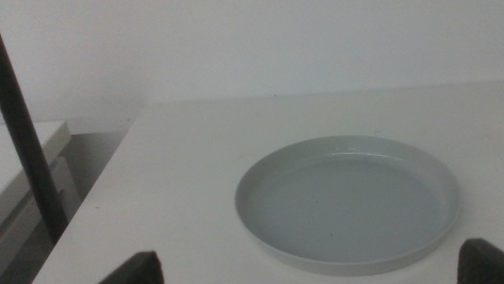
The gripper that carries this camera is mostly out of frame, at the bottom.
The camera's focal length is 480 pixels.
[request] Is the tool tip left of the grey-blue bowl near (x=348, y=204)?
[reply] yes
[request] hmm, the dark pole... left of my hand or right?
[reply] left
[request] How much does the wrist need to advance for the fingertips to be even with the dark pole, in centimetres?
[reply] around 29.2 centimetres
